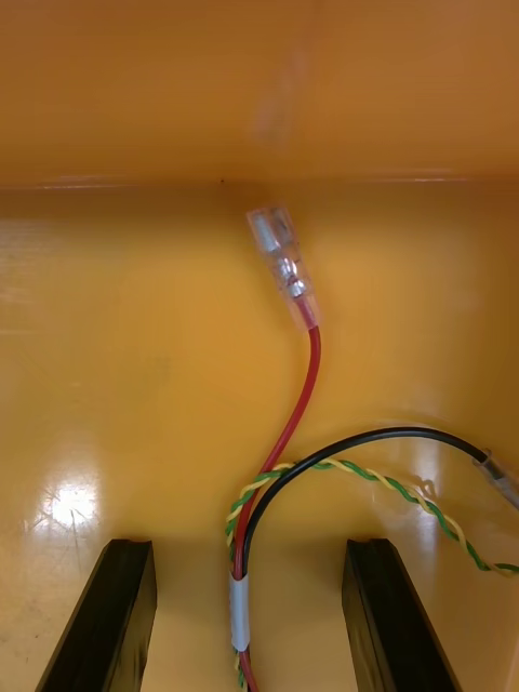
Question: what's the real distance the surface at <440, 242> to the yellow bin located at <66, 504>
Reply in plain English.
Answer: approx 9.7 centimeters

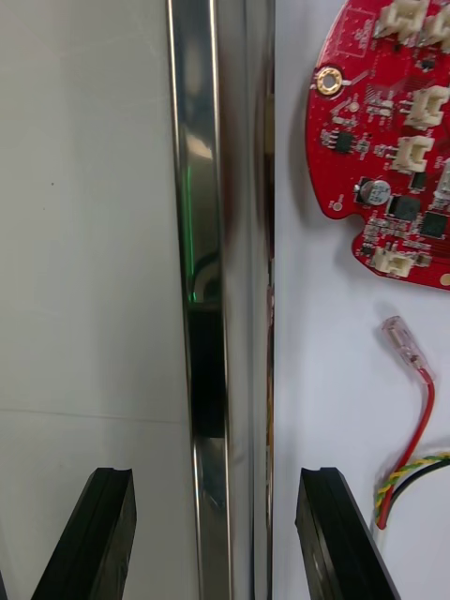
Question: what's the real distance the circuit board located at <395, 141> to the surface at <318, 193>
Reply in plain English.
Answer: approx 2.3 centimeters

